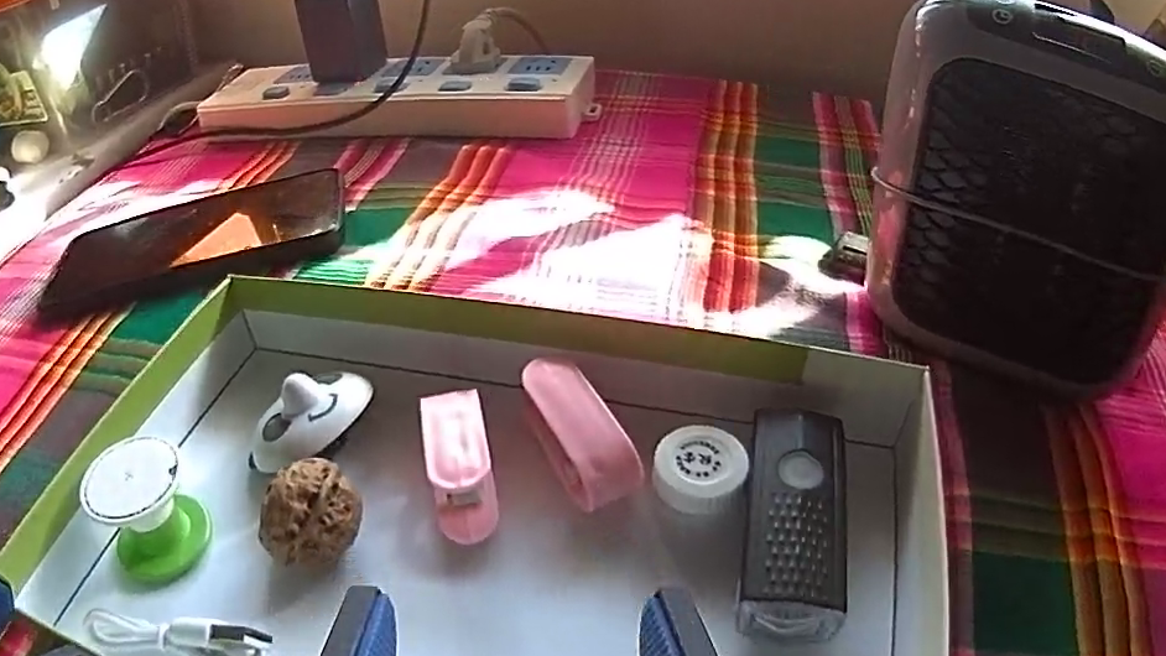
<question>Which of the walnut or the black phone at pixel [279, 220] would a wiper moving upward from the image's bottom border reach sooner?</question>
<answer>the walnut</answer>
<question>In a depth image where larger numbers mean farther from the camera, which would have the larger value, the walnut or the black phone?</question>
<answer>the black phone</answer>
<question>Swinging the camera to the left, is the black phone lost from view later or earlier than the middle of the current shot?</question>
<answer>later</answer>
